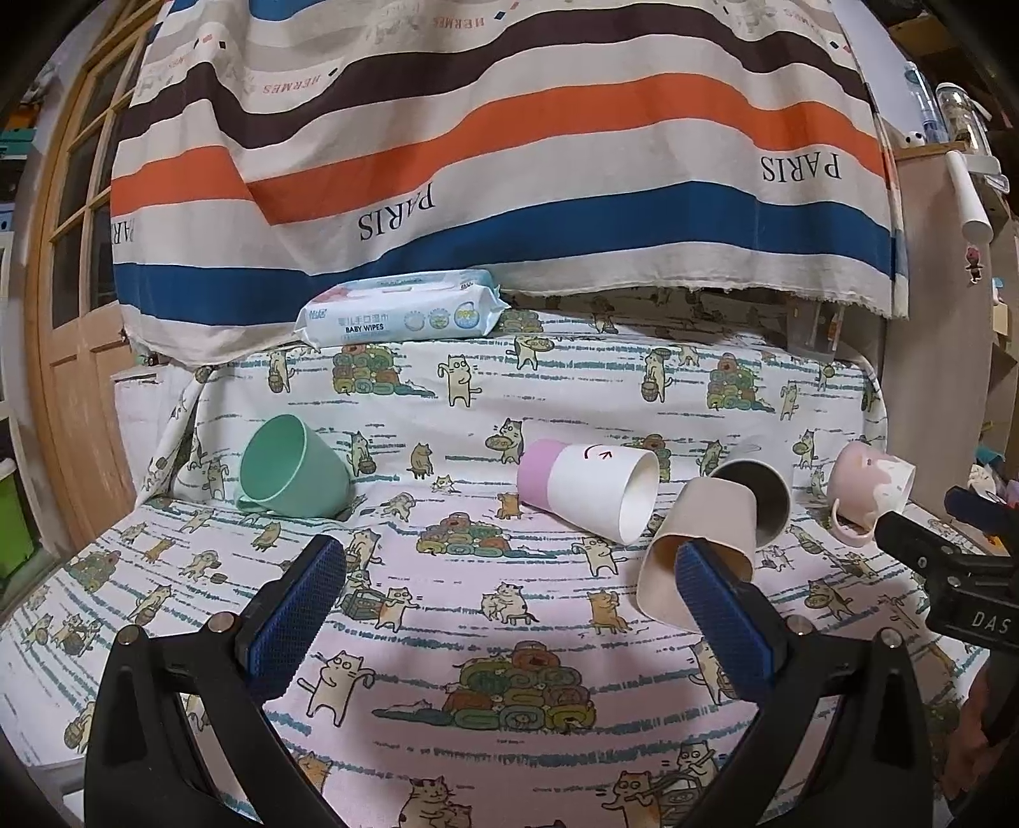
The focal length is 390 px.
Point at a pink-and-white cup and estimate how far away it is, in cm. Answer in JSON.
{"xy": [603, 490], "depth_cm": 27.9}
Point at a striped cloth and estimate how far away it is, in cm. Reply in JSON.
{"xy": [299, 148], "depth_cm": 30.8}
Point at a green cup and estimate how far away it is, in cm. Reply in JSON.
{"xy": [270, 461], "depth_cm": 33.9}
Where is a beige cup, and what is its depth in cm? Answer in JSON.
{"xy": [716, 510], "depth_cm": 22.1}
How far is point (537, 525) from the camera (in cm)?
33.3
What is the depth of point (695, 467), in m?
0.417
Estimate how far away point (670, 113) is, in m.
0.282
